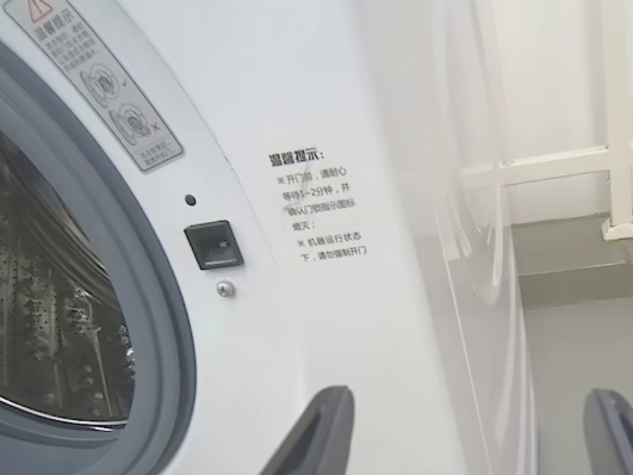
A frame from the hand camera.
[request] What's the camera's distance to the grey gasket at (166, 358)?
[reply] 31.3 cm
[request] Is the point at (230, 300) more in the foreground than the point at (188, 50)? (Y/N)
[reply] N
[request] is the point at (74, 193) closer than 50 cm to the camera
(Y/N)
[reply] Y
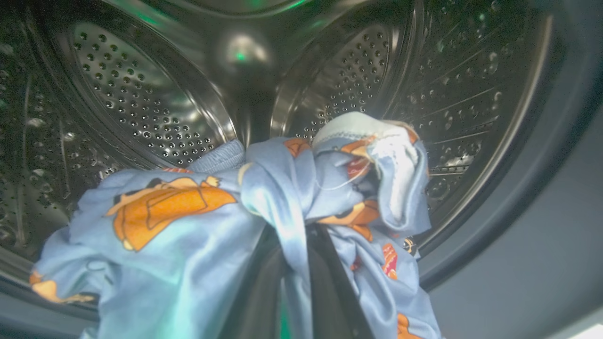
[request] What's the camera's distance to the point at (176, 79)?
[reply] 30.0 cm
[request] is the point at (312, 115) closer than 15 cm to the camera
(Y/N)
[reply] N
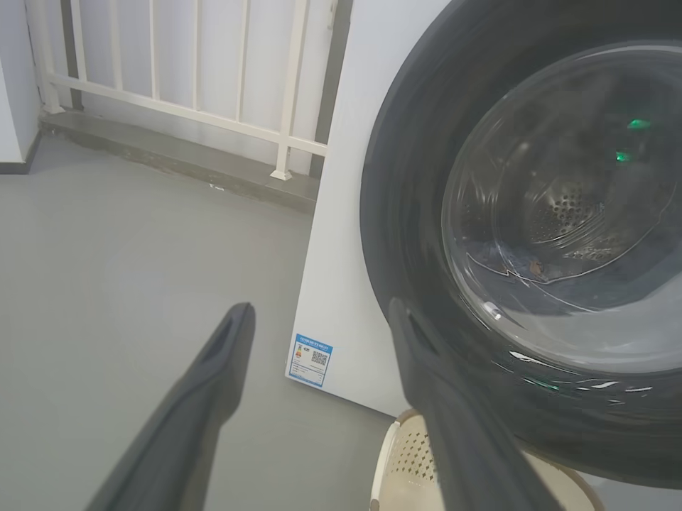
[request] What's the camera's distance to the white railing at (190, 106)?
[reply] 114.8 cm
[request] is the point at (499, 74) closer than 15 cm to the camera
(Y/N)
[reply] N
